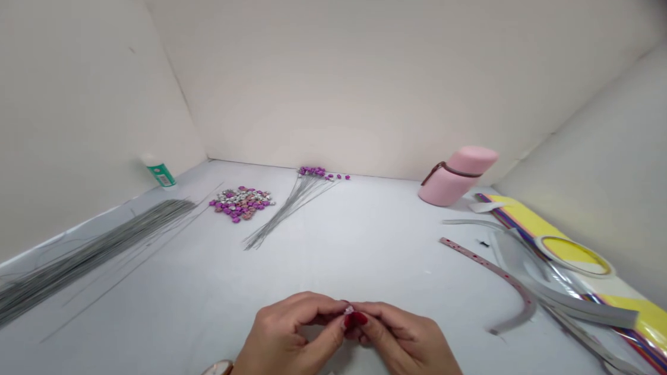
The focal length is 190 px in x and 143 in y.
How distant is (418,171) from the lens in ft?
1.950

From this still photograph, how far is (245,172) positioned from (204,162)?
13.9cm

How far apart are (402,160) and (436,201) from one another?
224 mm

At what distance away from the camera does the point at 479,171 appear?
39.6 centimetres

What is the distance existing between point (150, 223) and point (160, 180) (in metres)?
0.132

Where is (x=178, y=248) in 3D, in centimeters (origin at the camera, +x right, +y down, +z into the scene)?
(-23.3, 12.3, 24.0)

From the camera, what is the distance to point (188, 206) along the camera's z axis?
0.320 m

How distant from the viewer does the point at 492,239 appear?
0.389m

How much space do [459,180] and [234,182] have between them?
48.6 cm

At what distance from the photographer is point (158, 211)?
11.62 inches

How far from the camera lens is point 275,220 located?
0.331 meters

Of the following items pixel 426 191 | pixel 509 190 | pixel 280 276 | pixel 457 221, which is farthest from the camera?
pixel 509 190

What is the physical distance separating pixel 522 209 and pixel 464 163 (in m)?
0.228

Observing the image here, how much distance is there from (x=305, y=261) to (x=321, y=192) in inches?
8.38

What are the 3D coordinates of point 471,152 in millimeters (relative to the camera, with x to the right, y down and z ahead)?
(255, -88, 401)

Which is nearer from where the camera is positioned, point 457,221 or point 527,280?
point 527,280

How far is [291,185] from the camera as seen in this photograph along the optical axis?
440 millimetres

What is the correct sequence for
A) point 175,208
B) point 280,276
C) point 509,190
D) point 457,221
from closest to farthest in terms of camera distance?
1. point 280,276
2. point 175,208
3. point 457,221
4. point 509,190

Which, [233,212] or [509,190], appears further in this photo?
[509,190]

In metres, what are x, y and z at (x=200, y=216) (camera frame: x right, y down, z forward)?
(-0.245, 0.071, 0.304)

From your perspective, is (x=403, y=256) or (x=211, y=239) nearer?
(x=211, y=239)

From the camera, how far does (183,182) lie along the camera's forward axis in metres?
0.390

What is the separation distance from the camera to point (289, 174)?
48.0cm
